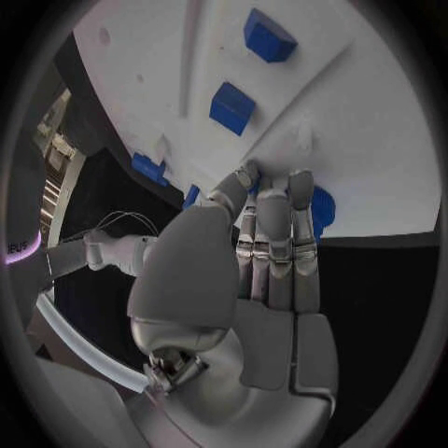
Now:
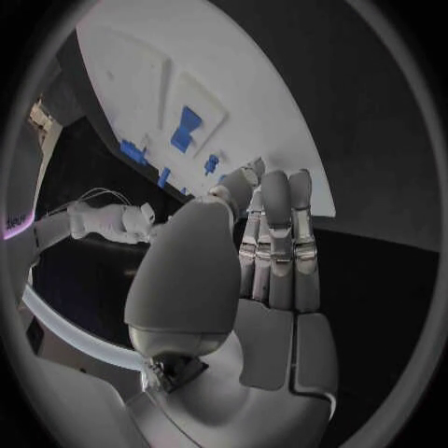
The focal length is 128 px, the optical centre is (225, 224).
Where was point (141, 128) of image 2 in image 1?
[154, 124]
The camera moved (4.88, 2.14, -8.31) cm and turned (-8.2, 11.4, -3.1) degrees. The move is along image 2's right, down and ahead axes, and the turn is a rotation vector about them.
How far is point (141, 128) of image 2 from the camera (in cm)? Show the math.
In image 1: (154, 124)
Lens distortion: too large to triangulate
Depth by eye ≈ 16.6 cm
